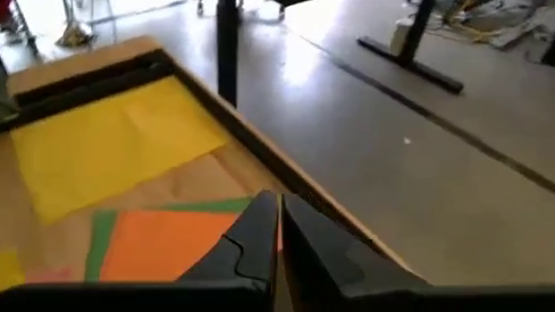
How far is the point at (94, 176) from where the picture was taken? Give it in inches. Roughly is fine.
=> 21 in
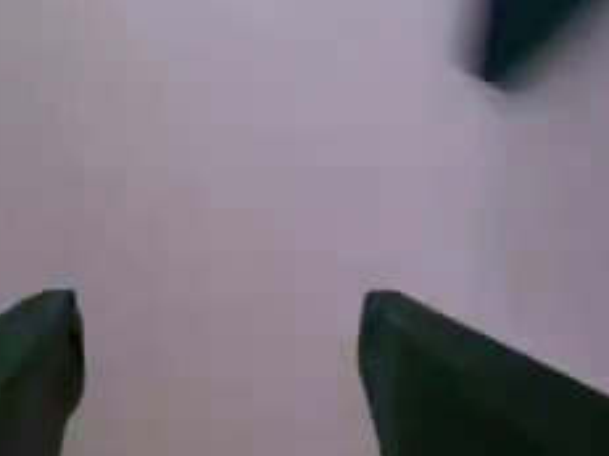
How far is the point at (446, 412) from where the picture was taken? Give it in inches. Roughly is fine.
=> 3 in
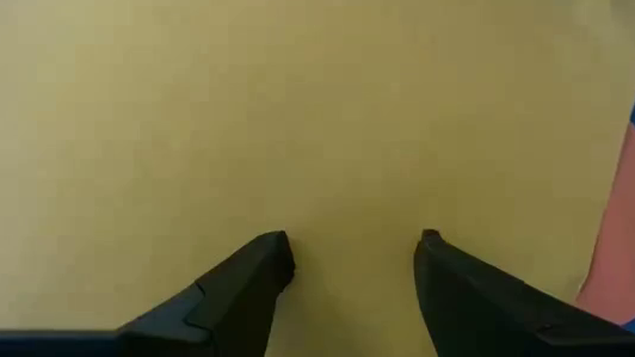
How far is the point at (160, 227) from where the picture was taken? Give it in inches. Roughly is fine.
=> 4 in
